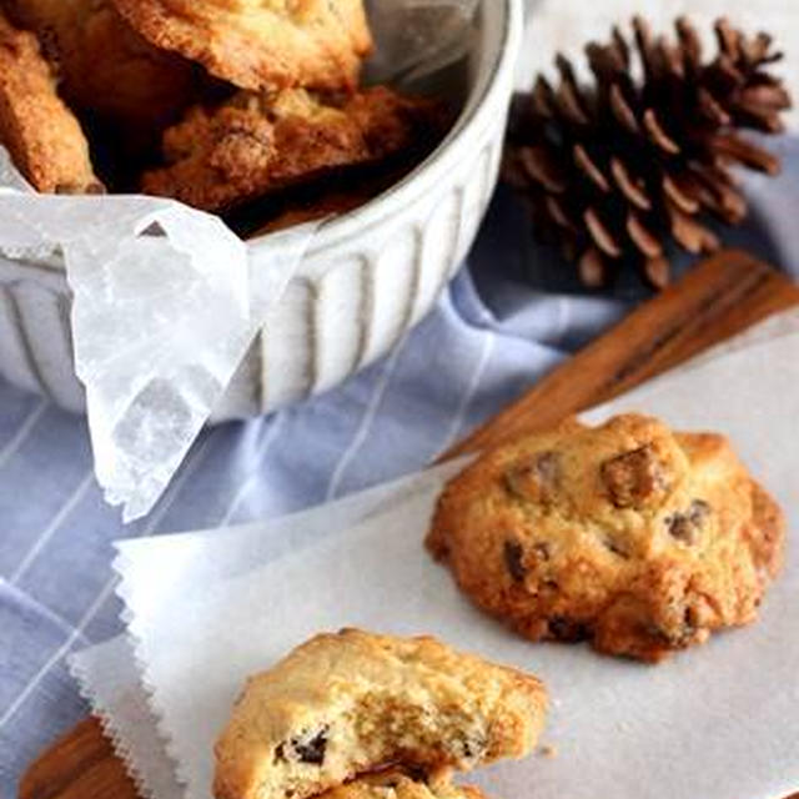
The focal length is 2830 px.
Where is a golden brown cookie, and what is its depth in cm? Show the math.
Position in the image: (612, 537)
Edges: (432, 527), (782, 544)
Apparent span = sqrt((782 - 432)**2 + (544 - 527)**2) = 350 px
True span ~ 6.9 cm
Distance = focal length * true span / apparent span = 2830 * 6.9 / 350 = 55.8 cm
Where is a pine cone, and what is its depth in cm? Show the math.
Position in the image: (643, 145)
Edges: (533, 220), (780, 55)
Apparent span = sqrt((780 - 533)**2 + (220 - 55)**2) = 297 px
True span ~ 6.8 cm
Distance = focal length * true span / apparent span = 2830 * 6.8 / 297 = 64.8 cm
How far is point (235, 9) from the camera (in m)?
0.545
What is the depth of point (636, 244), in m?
0.638
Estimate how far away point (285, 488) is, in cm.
60.4
